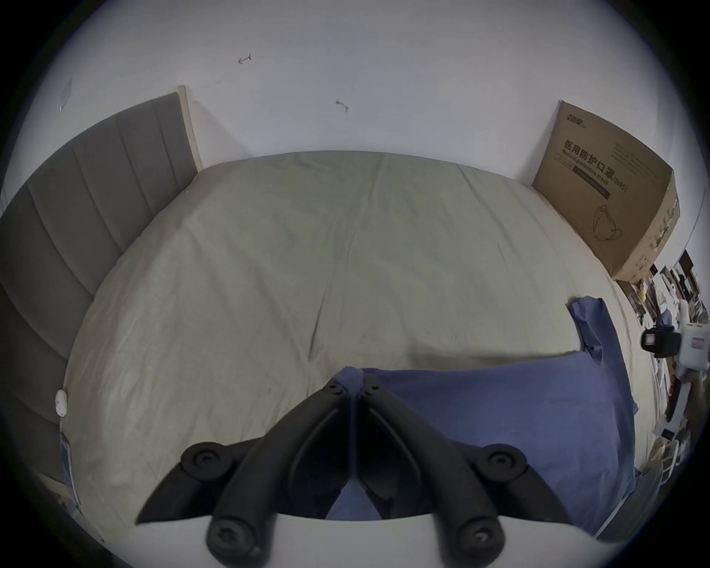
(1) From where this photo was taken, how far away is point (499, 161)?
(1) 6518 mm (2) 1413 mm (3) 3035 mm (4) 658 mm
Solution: (4) 658 mm
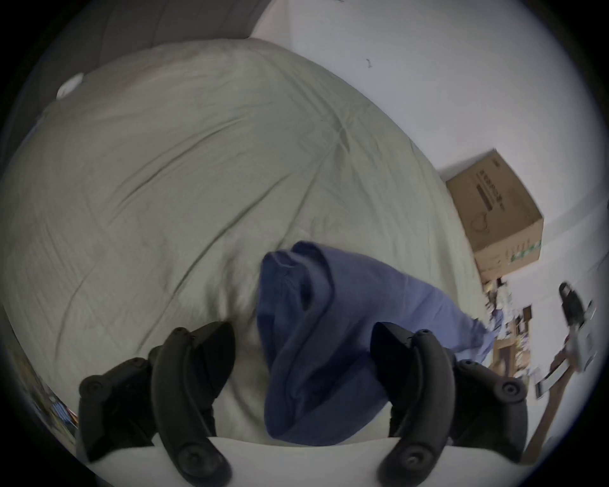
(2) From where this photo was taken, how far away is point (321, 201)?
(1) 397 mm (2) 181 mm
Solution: (2) 181 mm
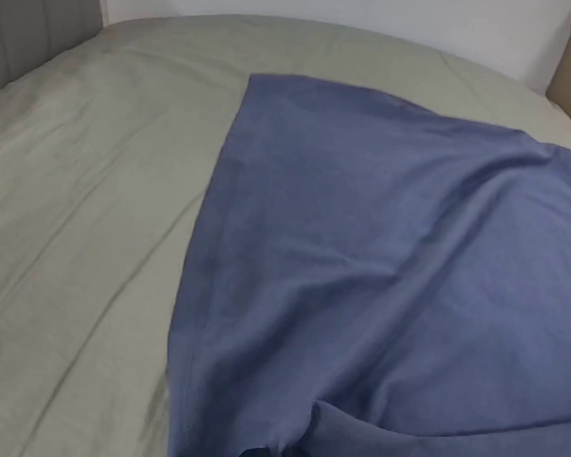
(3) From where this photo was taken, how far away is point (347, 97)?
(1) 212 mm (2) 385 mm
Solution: (2) 385 mm
